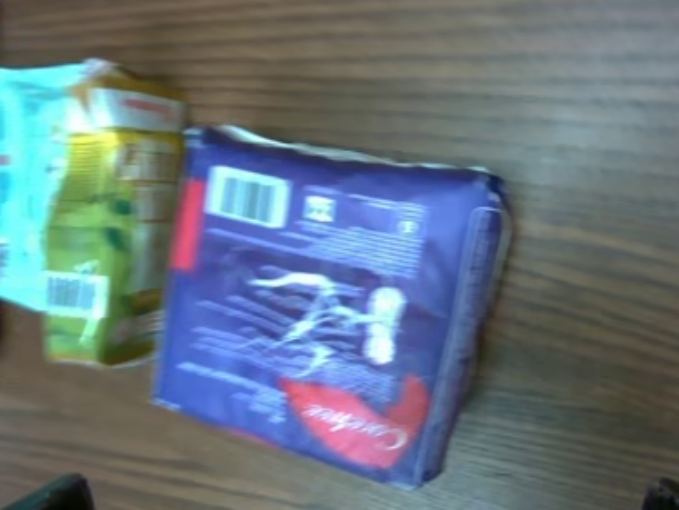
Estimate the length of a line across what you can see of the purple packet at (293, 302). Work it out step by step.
True size ≈ 12.7 cm
Opposite edges: (168, 281), (476, 333)
Size in pixels = √((476 - 168)² + (333 - 281)²) = 312 px
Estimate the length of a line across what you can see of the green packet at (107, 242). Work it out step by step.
True size ≈ 13.2 cm
Opposite edges: (93, 362), (127, 74)
Size in pixels = √((127 - 93)² + (362 - 74)²) = 290 px
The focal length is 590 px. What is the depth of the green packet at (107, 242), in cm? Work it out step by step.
Distance = focal length · true size / size in pixels = 590 · 13.2 / 290 = 26.9 cm
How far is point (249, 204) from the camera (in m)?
0.227
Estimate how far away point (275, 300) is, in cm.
22.7
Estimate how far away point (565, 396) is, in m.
0.257
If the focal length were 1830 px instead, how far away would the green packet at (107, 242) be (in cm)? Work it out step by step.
Distance = focal length · true size / size in pixels = 1830 · 13.2 / 290 = 83.3 cm
